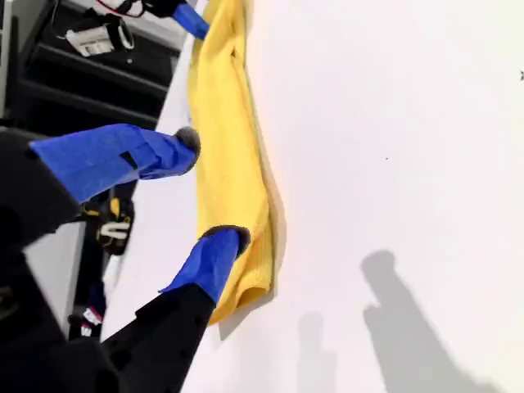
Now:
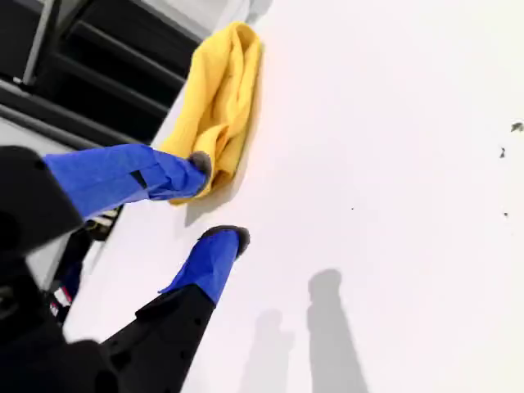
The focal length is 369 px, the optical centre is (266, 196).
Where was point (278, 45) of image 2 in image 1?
[265, 27]
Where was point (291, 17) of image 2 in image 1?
out of view
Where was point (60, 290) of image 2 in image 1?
[88, 310]
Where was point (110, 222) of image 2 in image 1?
[124, 234]
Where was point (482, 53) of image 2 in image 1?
out of view
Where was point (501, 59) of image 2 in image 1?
out of view
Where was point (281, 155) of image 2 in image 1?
[297, 130]
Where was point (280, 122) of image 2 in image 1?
[288, 100]
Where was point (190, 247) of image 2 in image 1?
hidden
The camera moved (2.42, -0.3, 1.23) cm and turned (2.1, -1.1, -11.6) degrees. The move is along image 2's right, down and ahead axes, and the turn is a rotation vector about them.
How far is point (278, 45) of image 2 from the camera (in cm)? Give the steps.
Same point in image 1: (265, 27)
Lens distortion: small
Corrected for the turn = (265, 27) rotated by (-2.1, 1.1, 11.6) degrees = (304, 47)
Parallax in x = 304 - 278 = 26 px
Pixels from centre = 304 - 266 = 38 px
Depth = (focal length × move right - pixels from centre × move ahead) / parallax = (369 × 2.42 - 38 × 1.23) / 26 = (892.98 - 46.74) / 26 = 846.24 / 26 = 32.5 cm
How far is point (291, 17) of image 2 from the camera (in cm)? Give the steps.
Same point in image 1: out of view, so can't triangulate
Depth ≈ 33.7 cm
